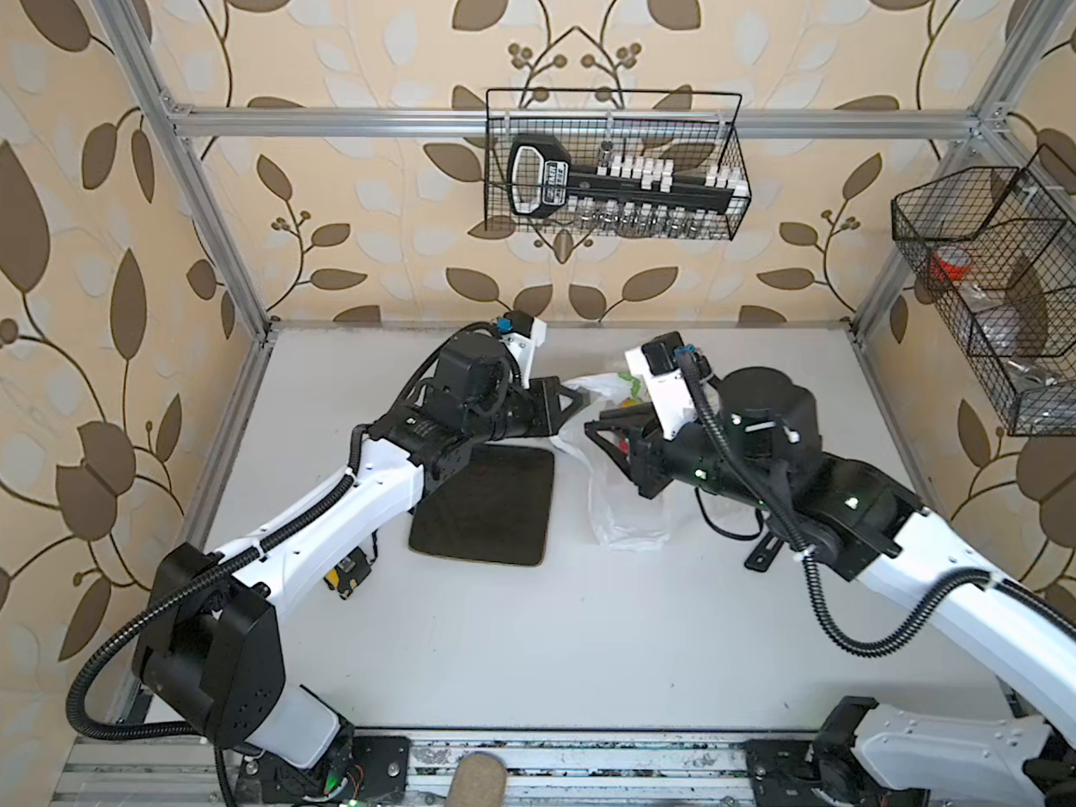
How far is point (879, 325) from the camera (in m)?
1.226
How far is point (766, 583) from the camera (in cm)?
91.0
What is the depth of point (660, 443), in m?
0.579
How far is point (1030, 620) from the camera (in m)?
0.427
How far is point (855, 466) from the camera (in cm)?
51.3
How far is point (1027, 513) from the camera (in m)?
0.870
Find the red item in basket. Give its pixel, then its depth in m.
(950, 262), 0.895 m
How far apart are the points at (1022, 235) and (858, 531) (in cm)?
63.1
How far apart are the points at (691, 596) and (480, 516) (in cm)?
32.3
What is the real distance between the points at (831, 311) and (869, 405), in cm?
21.5
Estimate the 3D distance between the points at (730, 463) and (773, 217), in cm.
76.2
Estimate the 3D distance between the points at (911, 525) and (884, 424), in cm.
69.9
